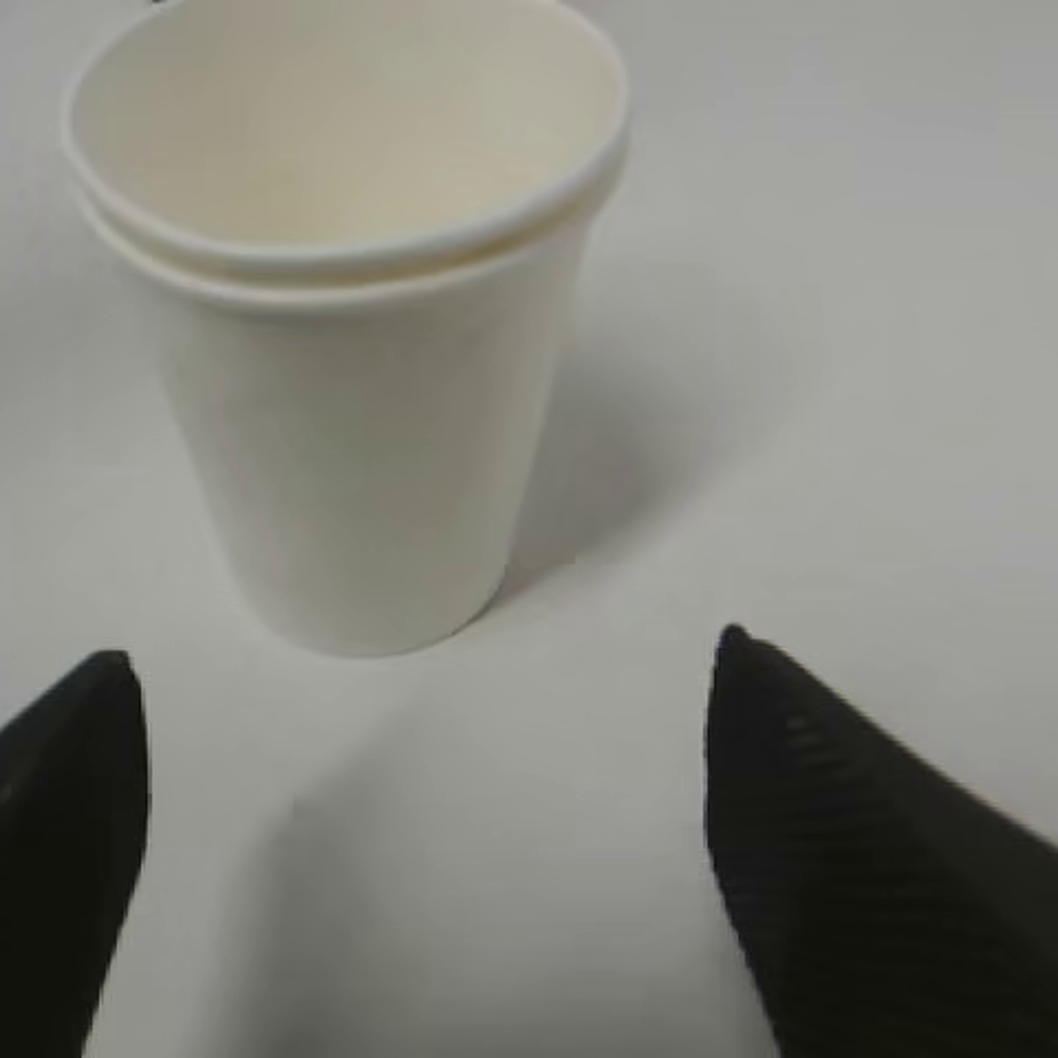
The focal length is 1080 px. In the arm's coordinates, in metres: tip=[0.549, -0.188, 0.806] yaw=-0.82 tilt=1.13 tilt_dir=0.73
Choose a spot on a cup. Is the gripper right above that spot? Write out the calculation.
Cup: pixel (318, 336)
Going straight down, the gripper lands at: (411, 859)
Offset right in the image ≈ -0.014 m
Offset up in the image ≈ 0.038 m
Image right, in the arm's axes = (cos(yaw), sin(yaw)) = (cos(-0.82), sin(-0.82)) = (0.682, -0.731)
Image up, in the arm's axes = (-sin(yaw), cos(yaw)) = (0.731, 0.682)
Move = offset right × image right + offset up × image up = -0.014 × (0.682, -0.731) + 0.038 × (0.731, 0.682) = (0.018, 0.036) m
New position = tip + move = (0.549, -0.188) + (0.018, 0.036) = (0.567, -0.152) m
Distance to move = √(0.018² + 0.036²) = 0.040 m
Lined up (within 0.02 m)? 0.040 ≥ 0.02, so no
